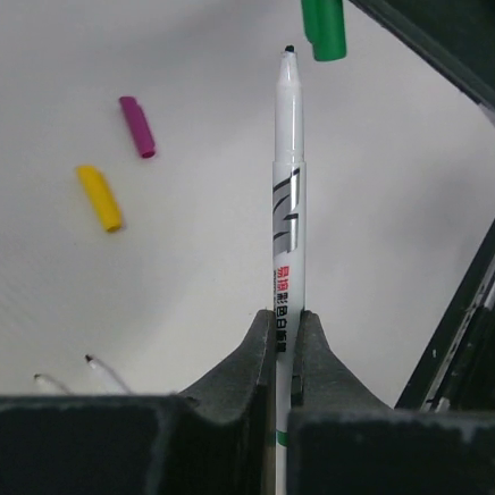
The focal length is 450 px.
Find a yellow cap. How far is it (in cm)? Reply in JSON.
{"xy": [97, 187], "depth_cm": 27.0}
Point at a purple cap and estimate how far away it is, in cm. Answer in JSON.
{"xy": [134, 115], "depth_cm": 29.6}
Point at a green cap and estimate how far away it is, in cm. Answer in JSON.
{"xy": [324, 18], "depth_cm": 13.4}
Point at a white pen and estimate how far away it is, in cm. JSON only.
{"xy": [287, 172], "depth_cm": 12.7}
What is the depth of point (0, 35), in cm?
27.2
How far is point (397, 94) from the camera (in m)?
0.47
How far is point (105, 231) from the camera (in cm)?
27.3
